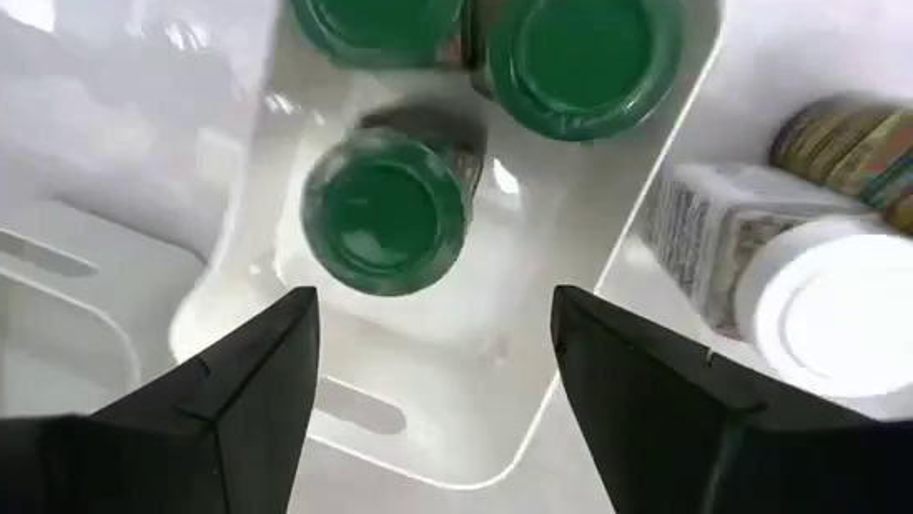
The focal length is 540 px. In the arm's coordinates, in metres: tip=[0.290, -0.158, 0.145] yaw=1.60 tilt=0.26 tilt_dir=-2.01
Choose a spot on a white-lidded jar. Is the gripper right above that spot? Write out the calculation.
White-lidded jar: pixel (812, 290)
Where the gripper would land: (461, 258)
Gap right in the picture ≈ 0.086 m
Gap up in the picture ≈ -0.005 m
Picture right, in the arm's axes = (cos(yaw), sin(yaw)) = (cos(1.60), sin(1.60)) = (-0.029, 1.000)
Picture up, in the arm's axes = (-sin(yaw), cos(yaw)) = (-1.000, -0.029)
Move = gap right × picture right + gap up × picture up = 0.086 × (-0.029, 1.000) + (-0.005) × (-1.000, -0.029) = (0.003, 0.086) m
Target = tip + move = (0.290, -0.158) + (0.003, 0.086) = (0.293, -0.072) m
Distance to move = √(0.003² + 0.086²) = 0.086 m
Lined up (within 0.02 m)? 0.086 ≥ 0.02, so no
